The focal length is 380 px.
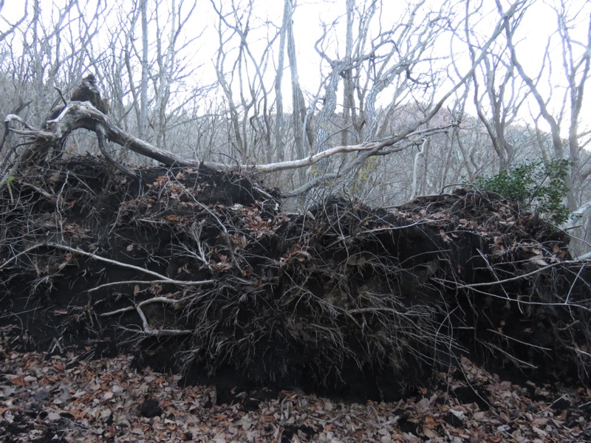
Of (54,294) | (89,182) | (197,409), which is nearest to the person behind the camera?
(197,409)

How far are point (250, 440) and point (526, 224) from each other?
4.47 m

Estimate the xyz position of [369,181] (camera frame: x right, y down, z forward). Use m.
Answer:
(2.01, -1.09, 10.19)

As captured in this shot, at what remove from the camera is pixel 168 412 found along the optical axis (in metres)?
3.98

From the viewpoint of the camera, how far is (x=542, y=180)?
598cm

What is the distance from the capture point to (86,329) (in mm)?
4633

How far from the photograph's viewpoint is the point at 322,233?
4.41m

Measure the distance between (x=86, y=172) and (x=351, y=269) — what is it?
168 inches

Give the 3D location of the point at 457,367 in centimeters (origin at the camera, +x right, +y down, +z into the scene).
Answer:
(194, 175, 451)

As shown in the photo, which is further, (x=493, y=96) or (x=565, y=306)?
(x=493, y=96)

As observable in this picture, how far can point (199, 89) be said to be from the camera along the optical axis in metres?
12.4

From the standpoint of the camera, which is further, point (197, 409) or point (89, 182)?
point (89, 182)

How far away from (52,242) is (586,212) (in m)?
10.2

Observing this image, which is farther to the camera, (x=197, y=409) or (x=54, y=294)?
(x=54, y=294)

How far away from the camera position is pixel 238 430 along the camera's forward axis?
3867 mm

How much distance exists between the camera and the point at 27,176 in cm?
543

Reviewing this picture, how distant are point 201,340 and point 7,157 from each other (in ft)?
13.2

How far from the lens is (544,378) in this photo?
4566 millimetres

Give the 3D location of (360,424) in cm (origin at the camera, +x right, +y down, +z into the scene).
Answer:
(69, 218, 404)

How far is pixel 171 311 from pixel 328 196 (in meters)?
2.39

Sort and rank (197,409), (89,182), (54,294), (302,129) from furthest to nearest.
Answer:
(302,129) > (89,182) > (54,294) > (197,409)

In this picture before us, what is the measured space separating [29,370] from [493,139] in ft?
34.7

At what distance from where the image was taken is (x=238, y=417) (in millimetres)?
4008
